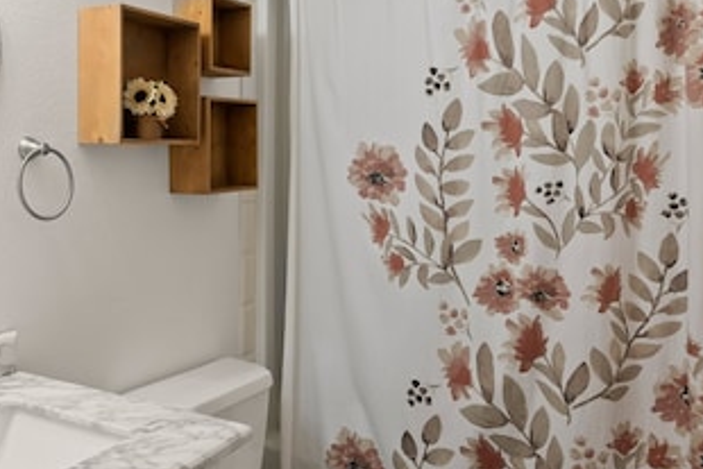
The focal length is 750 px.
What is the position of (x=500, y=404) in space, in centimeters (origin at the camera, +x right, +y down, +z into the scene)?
(37, 43, 208)

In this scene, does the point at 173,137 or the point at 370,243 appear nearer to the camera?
the point at 173,137

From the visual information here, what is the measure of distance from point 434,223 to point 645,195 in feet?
1.69

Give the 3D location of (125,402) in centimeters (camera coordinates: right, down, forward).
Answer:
(-40, 29, 131)

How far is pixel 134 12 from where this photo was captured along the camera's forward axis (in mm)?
1570

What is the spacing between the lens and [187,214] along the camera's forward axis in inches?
78.0

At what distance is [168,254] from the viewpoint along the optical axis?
1927 mm

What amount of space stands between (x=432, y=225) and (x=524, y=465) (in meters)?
0.65

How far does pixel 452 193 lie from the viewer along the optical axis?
208 centimetres

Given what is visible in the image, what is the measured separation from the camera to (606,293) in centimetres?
196

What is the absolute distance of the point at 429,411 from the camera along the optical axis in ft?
7.10

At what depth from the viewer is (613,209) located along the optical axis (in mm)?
1945

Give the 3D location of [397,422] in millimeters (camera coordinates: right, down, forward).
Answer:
(117, 516, 2207)

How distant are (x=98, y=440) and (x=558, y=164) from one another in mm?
1309

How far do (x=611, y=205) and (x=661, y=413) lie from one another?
50 cm

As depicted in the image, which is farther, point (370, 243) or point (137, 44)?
point (370, 243)

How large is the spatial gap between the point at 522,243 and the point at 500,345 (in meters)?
0.27

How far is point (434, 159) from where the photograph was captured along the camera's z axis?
2.09 m

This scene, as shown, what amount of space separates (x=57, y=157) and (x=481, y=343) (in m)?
1.20

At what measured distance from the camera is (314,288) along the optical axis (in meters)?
2.28

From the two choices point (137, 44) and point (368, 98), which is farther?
point (368, 98)
